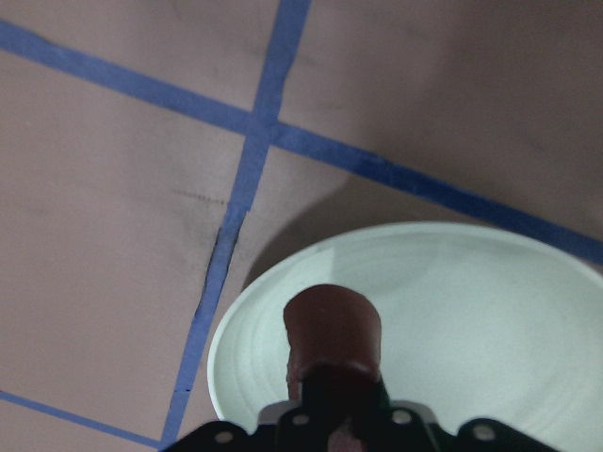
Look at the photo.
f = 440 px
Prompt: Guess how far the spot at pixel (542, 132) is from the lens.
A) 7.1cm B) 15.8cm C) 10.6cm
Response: B

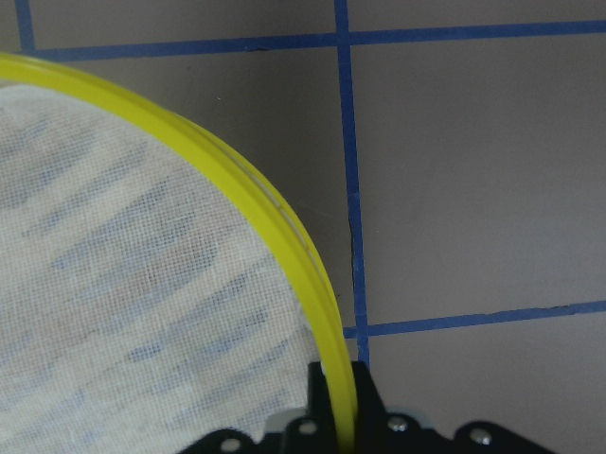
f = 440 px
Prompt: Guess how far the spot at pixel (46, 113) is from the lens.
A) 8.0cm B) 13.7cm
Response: B

